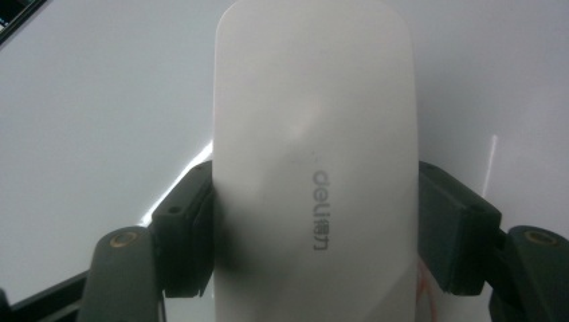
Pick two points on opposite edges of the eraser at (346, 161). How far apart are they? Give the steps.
Physical span ≈ 6.1 cm
Edges: (214, 161), (418, 161)
Apparent span = 418 − 214 = 204 px
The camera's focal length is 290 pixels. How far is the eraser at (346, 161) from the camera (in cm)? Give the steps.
Distance = focal length × physical span / apparent span = 290 × 6.1 / 204 = 8.7 cm
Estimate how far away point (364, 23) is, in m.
0.088
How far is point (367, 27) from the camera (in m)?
0.088
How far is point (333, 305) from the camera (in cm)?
8.6
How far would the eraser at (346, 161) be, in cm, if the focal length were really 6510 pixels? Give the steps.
Distance = focal length × physical span / apparent span = 6510 × 6.1 / 204 = 194.7 cm
